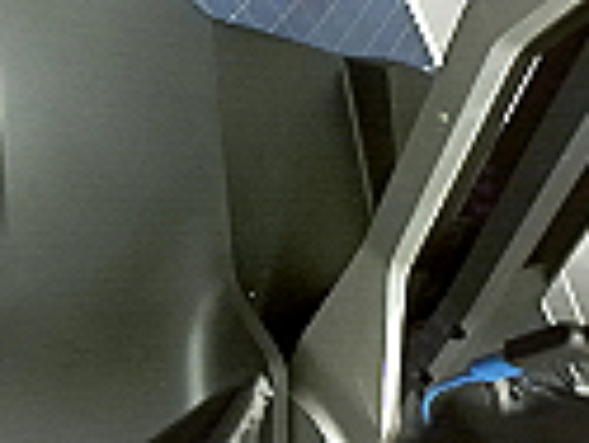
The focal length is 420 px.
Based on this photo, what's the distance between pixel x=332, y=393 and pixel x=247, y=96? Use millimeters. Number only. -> 239
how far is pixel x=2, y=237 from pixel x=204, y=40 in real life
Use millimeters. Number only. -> 170
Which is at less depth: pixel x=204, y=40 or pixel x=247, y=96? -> pixel x=204, y=40
